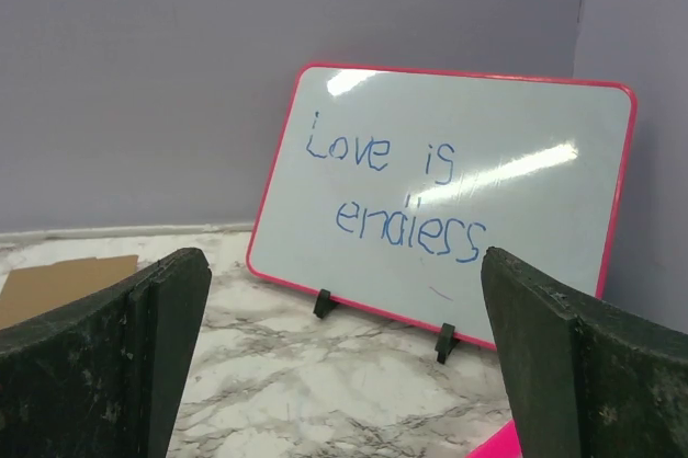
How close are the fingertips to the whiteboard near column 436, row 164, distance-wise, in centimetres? That's about 42.3 cm.
